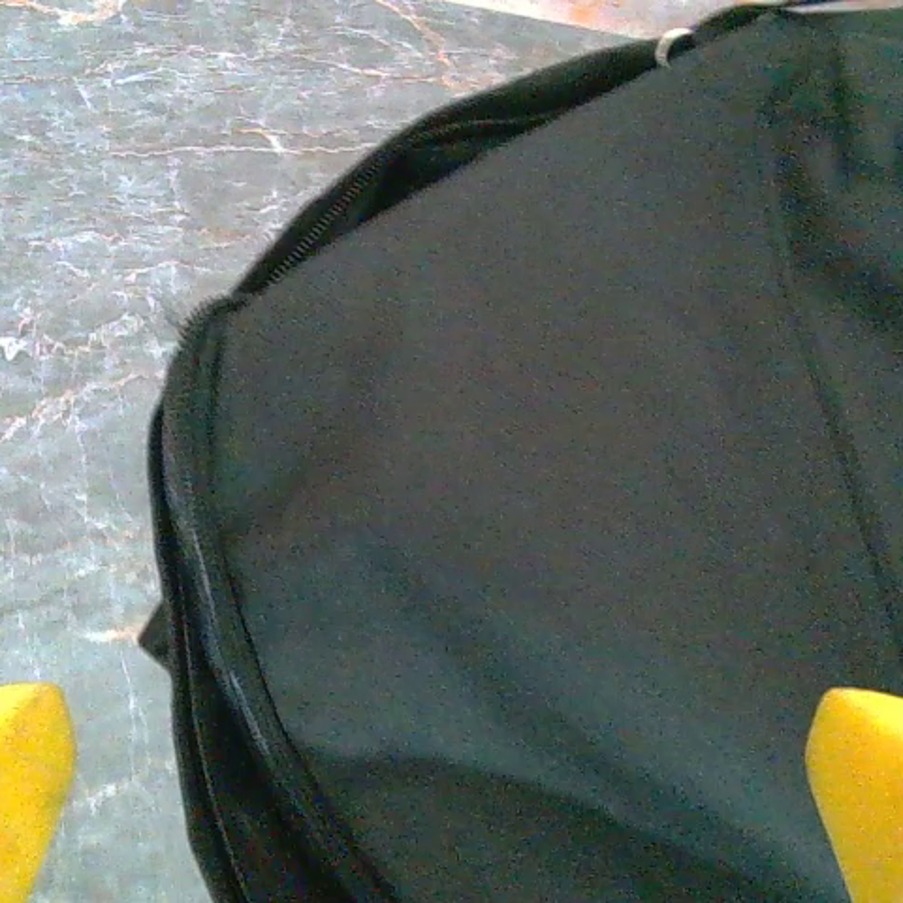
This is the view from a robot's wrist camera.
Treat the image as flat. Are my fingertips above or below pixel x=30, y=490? The fingertips appear below pixel x=30, y=490 in the image.
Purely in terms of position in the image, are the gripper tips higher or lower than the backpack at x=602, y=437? In the image, the gripper tips appear lower than the backpack at x=602, y=437.
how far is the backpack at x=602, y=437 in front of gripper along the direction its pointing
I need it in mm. Ignoring sideways offset, the backpack at x=602, y=437 is ahead of the fingertips along the tool axis by 82 millimeters.
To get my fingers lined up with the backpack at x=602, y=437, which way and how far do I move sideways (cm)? The horizontal offset in the image from the tool tip to the backpack at x=602, y=437 is 3.6 centimeters right.
